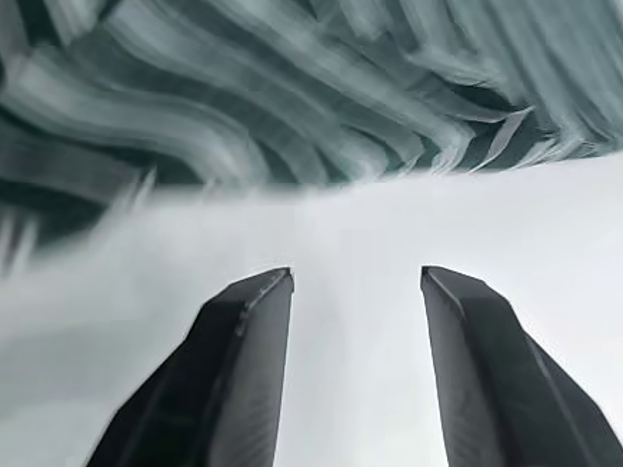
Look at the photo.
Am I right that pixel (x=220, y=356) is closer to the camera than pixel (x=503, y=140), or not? Yes.
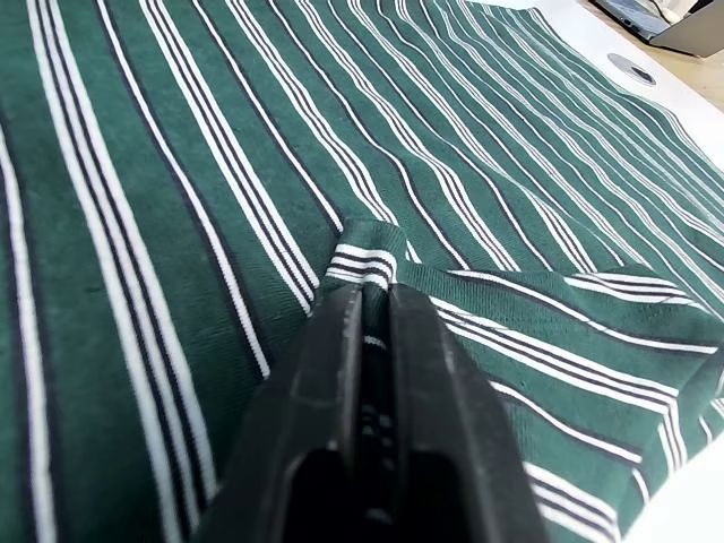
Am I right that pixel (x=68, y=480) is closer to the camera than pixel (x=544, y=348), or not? Yes.
